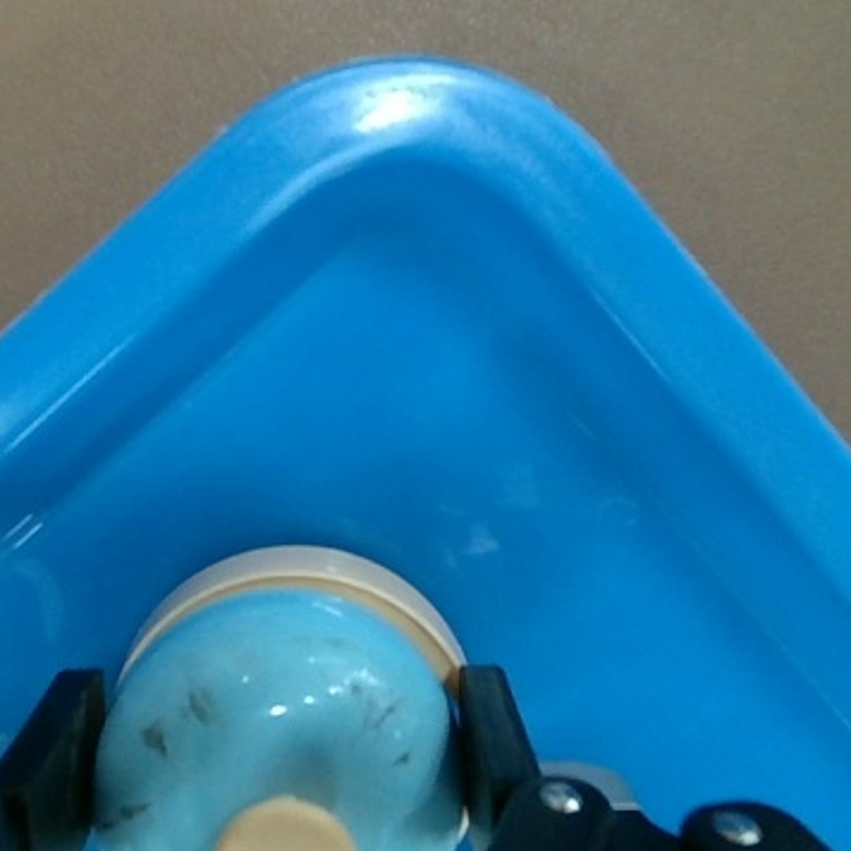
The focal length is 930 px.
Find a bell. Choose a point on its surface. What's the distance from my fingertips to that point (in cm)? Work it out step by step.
Where the fingertips would meet: at (279, 706), depth ≈ 16.4 cm
Bell: at (268, 756), depth ≈ 12.3 cm
Forward = object depth − fingertip depth = 12.3 − 16.4 = -4.1 cm
Right of the fingertips ≈ 0.1 cm
Down from the fingertips ≈ -0.8 cm
Straight-line distance = √(forward² + right² + down²) = √((-4.1)² + 0.1² + (-0.8)²) = 4.2 cm
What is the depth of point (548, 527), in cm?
16.6
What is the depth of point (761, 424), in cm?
13.6
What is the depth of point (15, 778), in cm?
12.0
